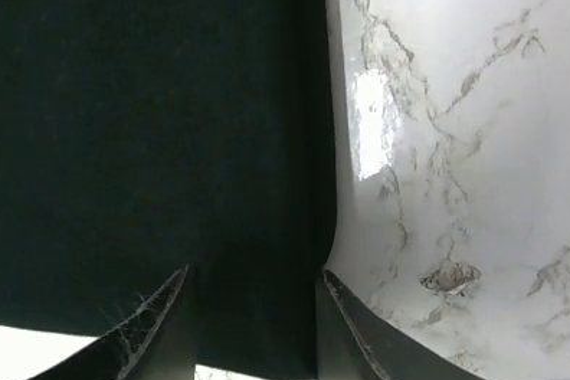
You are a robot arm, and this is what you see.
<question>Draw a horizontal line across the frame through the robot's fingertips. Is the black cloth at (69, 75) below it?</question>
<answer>No.</answer>
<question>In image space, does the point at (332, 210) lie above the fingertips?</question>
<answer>Yes.</answer>
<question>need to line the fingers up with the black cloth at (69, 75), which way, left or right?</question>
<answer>Left.</answer>
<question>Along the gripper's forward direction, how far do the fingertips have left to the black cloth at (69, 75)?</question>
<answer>About 65 mm.</answer>
